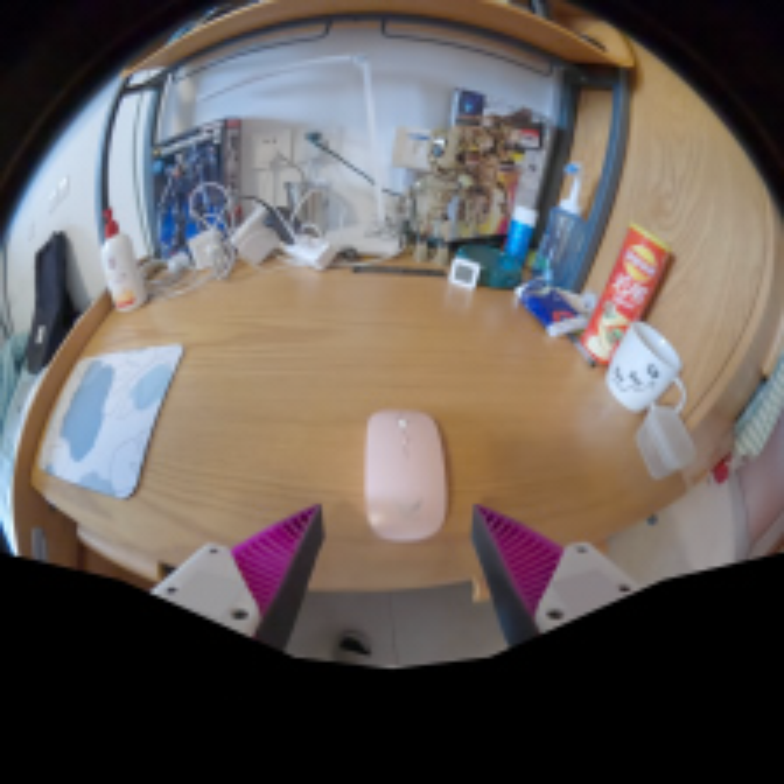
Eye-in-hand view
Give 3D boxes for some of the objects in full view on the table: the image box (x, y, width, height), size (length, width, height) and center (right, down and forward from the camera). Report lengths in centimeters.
pink computer mouse: [364, 410, 84, 132], [10.7, 6.0, 2.0], [0.9, 6.4, 23.3] cm

